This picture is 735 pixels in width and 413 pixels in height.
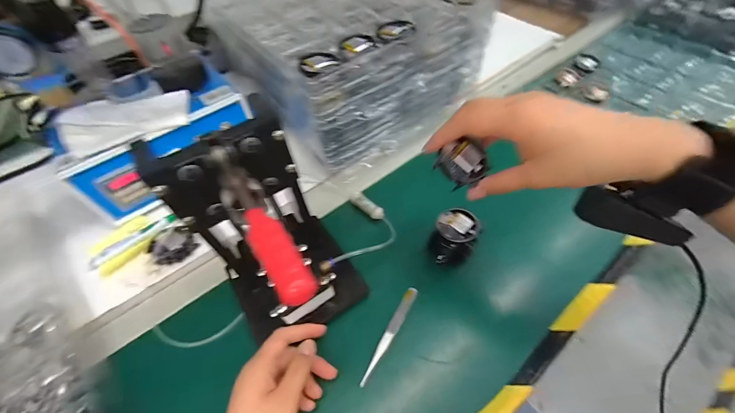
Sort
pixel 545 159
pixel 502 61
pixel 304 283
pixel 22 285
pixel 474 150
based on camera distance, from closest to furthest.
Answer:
pixel 304 283 < pixel 545 159 < pixel 474 150 < pixel 22 285 < pixel 502 61

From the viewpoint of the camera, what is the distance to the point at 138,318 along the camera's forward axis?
35.8 cm

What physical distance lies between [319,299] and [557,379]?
0.98 meters

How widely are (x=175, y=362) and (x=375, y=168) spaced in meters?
0.36

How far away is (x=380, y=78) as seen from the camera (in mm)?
381

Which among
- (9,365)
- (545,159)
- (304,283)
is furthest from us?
(9,365)

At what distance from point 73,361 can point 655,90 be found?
37.40 inches

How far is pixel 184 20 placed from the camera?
0.41 metres

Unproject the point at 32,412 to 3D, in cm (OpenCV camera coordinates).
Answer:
(-31.2, 19.3, 29.0)

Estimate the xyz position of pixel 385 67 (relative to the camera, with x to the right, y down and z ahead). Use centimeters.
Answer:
(2.2, -16.9, 37.8)

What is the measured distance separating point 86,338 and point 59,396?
0.05m

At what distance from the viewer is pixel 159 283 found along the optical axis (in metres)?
0.38

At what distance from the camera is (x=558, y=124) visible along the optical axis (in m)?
0.20

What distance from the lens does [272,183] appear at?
24.8 centimetres

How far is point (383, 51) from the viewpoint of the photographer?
37.0cm

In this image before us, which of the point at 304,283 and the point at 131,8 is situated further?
the point at 131,8

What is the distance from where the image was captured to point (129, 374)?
32.3cm

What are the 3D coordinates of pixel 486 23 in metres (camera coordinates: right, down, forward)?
(0.170, -0.263, 0.445)

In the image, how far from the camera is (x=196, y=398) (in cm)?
32.1

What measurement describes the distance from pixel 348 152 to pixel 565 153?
0.944 feet

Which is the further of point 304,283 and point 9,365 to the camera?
point 9,365

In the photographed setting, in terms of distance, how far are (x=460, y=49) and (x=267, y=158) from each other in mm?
349

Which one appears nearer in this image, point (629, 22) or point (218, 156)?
point (218, 156)
